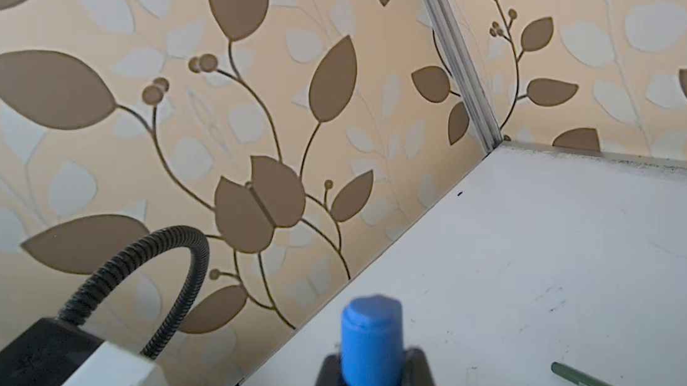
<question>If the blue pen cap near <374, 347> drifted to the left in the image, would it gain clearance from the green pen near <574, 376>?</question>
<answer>yes</answer>
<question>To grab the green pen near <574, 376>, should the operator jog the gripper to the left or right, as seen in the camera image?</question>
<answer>right</answer>
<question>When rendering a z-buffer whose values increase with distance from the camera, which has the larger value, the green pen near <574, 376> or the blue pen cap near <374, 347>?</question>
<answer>the green pen</answer>
